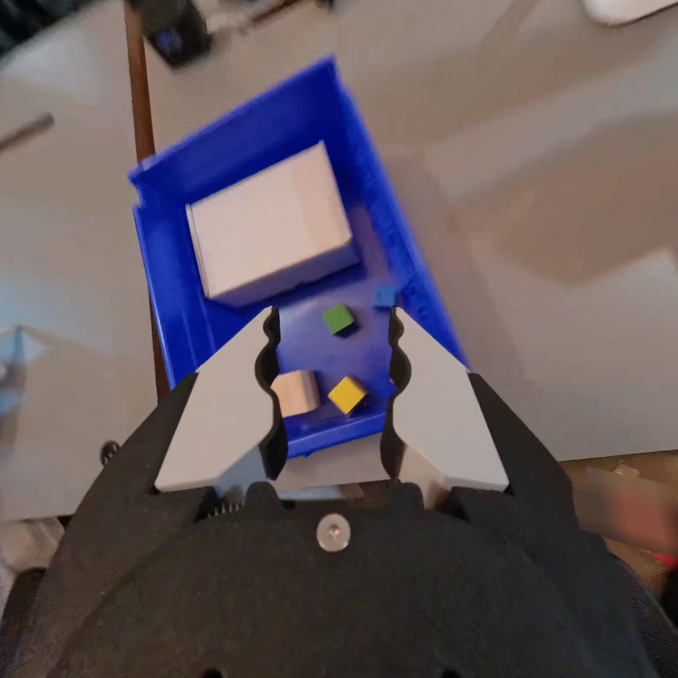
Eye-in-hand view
Q: Quick one: depth of the green cube located at (338, 318)?
1: 0.277 m
2: 0.520 m
A: 1
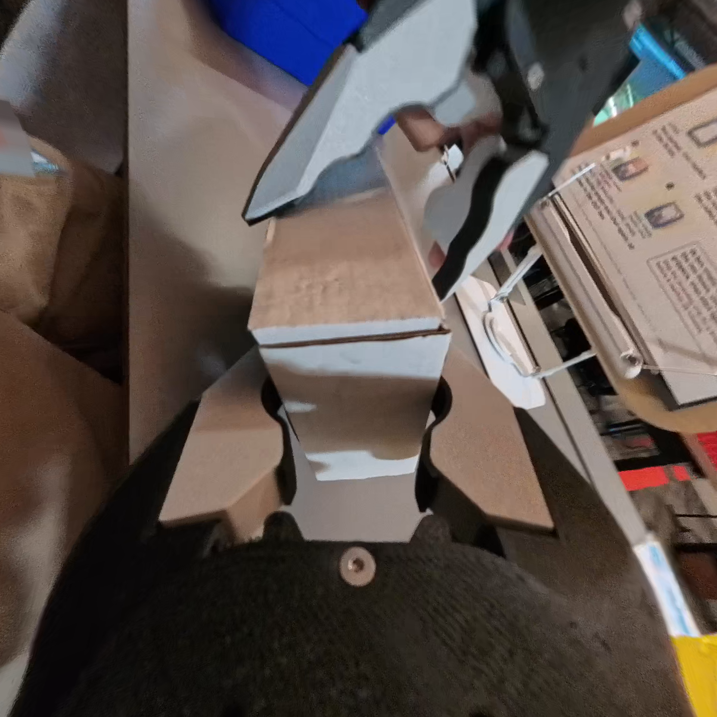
Q: Quick one: depth of the blue bin located at (287, 35)?
1: 0.223 m
2: 0.338 m
A: 2
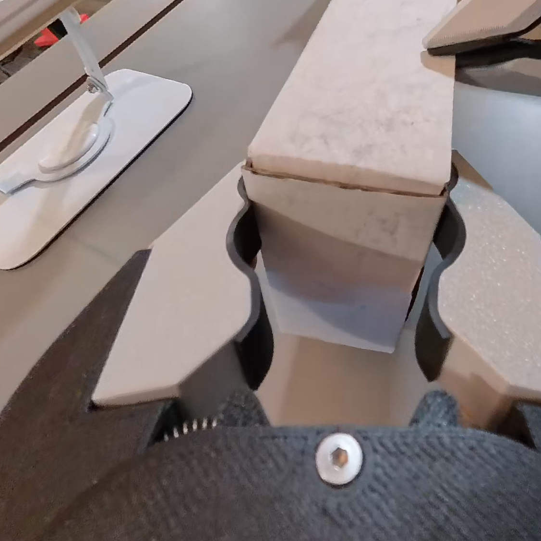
Q: Quick one: depth of the grey desk located at (194, 44)?
1: 0.144 m
2: 0.252 m
3: 0.438 m
4: 0.083 m
A: 3
